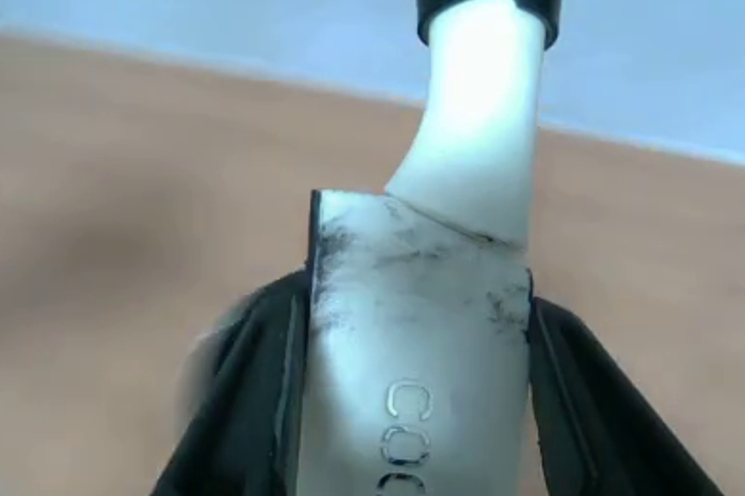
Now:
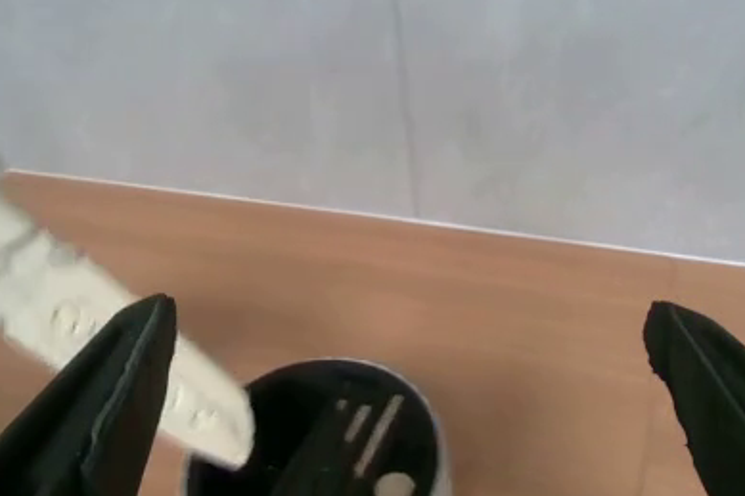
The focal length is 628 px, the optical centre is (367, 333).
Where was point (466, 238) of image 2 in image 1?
hidden
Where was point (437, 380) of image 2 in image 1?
hidden
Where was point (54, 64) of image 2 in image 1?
out of view
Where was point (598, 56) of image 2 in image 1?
out of view
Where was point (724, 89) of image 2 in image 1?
out of view
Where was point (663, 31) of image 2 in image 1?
out of view
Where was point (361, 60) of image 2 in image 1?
out of view
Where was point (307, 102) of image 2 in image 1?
out of view
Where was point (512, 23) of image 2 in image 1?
out of view
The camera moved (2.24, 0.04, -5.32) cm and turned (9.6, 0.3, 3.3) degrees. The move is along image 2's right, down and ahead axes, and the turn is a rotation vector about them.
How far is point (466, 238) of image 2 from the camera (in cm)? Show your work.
Match in image 1: hidden, so can't triangulate
Estimated depth ≈ 77.8 cm
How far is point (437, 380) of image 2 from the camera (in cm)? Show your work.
Match in image 1: hidden, so can't triangulate
Estimated depth ≈ 65.3 cm
